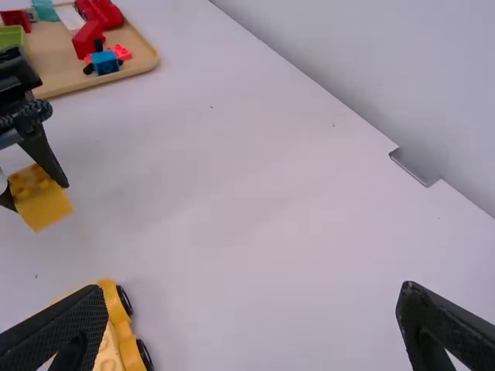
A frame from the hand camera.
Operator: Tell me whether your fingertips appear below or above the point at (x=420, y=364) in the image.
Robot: In the image, the fingertips are above the point at (x=420, y=364).
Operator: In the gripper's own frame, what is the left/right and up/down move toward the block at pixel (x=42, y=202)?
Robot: Move the gripper 0.159m to the left and 0.037m down.
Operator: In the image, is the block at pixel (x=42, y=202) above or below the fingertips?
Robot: The block at pixel (x=42, y=202) appears above the fingertips in the image.
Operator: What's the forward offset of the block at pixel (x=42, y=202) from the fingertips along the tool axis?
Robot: The block at pixel (x=42, y=202): 0.131m.
